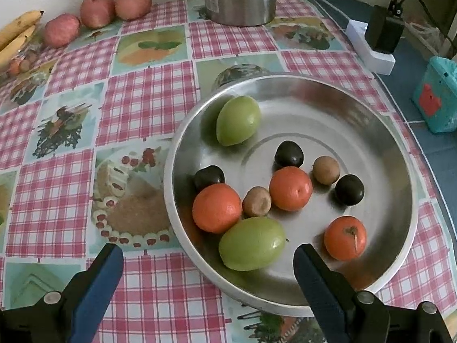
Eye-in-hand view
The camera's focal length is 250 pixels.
For the steel kettle and the orange located at x=218, y=204 to be equally far from the camera by moving only the orange located at x=218, y=204, should the orange located at x=218, y=204 go away from the camera or toward the camera?
Options: away from the camera | toward the camera
away from the camera
Turn the image a quarter turn counterclockwise. Which of the steel kettle or the orange located at x=218, y=204 would then be further left?
Options: the steel kettle | the orange
the steel kettle
Would the steel kettle need a longer hook than the orange located at x=218, y=204 to pull it in to the camera?
Options: no | yes
yes
If one sentence says the steel bowl located at x=310, y=112 is not left of centre and another says the steel bowl located at x=310, y=112 is not right of centre, which sentence is correct, the first or the second?
Options: the second | the first
the first
Suppose the steel bowl located at x=310, y=112 moved straight down the image without any sideways drift. Would it end up in the left half of the frame?
Options: no | yes
no
